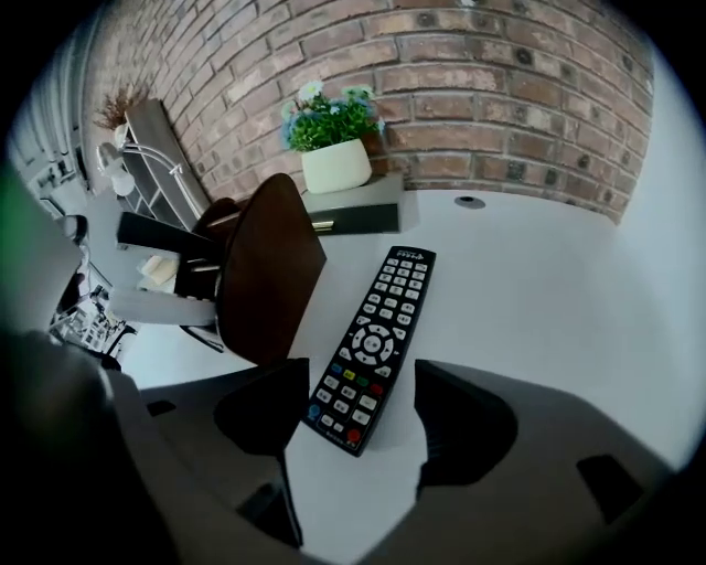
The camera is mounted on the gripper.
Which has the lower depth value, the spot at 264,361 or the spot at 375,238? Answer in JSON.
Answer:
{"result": "spot at 264,361"}
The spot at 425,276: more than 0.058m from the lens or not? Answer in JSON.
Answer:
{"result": true}
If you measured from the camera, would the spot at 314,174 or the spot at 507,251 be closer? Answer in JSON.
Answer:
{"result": "spot at 507,251"}
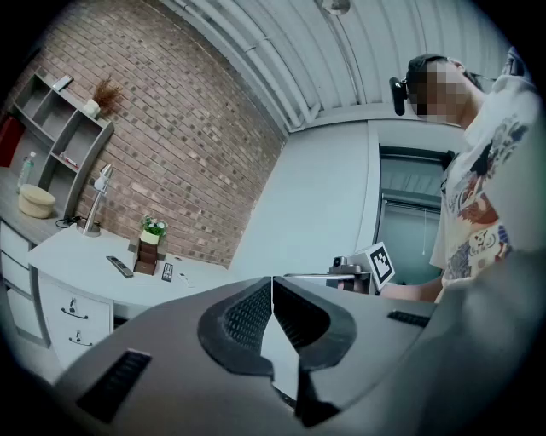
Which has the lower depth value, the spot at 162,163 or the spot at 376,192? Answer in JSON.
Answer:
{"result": "spot at 162,163"}
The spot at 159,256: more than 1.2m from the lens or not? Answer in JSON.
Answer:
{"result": false}
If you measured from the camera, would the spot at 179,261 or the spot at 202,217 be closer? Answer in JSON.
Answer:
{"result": "spot at 179,261"}
